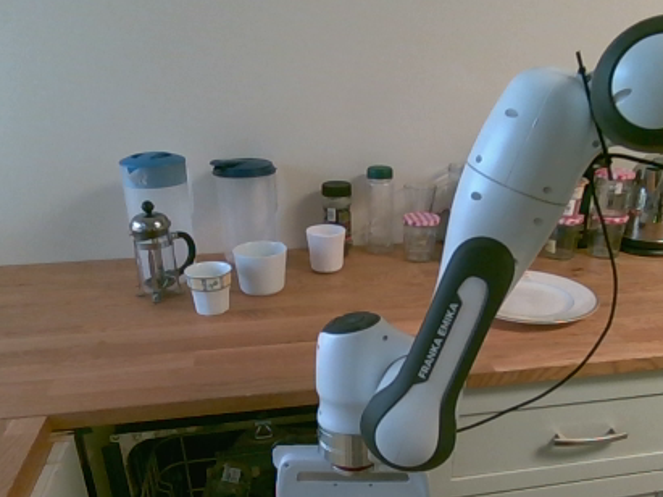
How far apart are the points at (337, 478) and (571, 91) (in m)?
0.519
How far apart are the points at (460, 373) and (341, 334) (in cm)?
15.9
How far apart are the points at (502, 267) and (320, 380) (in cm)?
26.4
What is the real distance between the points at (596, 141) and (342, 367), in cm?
35.1
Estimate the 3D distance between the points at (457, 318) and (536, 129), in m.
0.187
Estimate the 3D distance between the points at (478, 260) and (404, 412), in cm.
16.7
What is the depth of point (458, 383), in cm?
63.8
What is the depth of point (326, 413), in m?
0.773
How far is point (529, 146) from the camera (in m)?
0.595
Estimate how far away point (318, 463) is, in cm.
81.2
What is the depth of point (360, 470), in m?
0.801
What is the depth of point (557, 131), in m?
0.589
